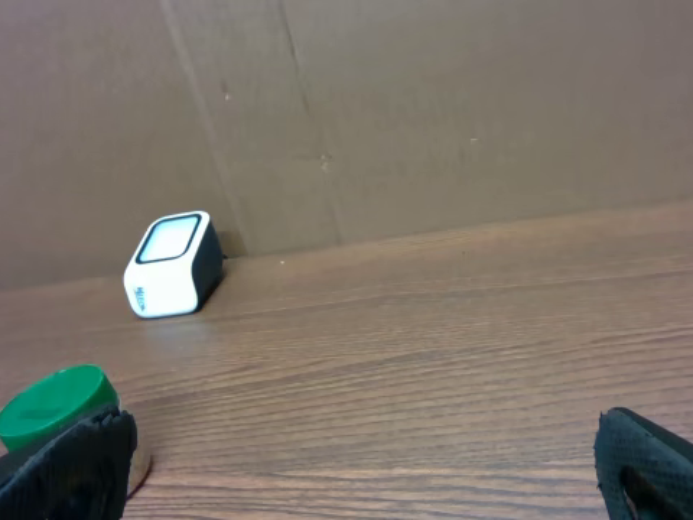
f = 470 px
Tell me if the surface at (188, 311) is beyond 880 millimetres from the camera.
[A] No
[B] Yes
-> [A] No
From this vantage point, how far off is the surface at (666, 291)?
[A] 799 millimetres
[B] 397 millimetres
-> [B] 397 millimetres
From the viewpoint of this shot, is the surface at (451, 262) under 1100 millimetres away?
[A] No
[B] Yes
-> [B] Yes
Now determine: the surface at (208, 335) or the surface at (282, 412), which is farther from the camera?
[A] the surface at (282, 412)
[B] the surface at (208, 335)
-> [B] the surface at (208, 335)
